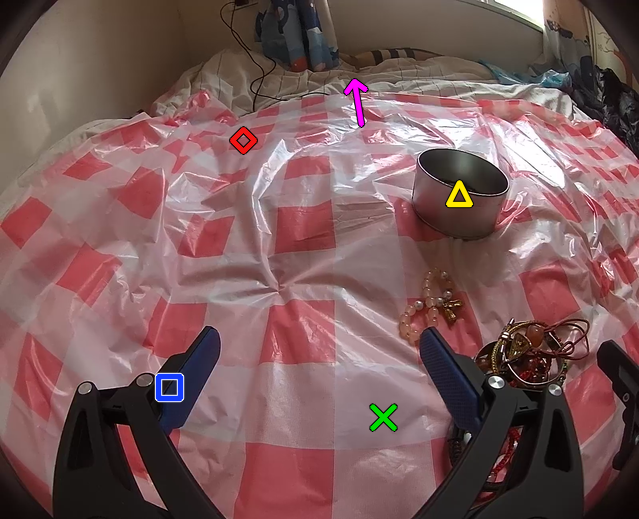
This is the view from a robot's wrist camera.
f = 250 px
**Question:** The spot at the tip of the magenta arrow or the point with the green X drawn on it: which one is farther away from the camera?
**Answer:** the spot at the tip of the magenta arrow

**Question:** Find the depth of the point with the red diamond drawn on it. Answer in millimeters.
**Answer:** about 379mm

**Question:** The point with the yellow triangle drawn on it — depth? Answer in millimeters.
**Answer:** about 175mm

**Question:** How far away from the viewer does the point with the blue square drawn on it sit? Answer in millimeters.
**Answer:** about 63mm

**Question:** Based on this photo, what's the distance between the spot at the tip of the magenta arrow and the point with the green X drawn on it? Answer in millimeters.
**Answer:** about 839mm

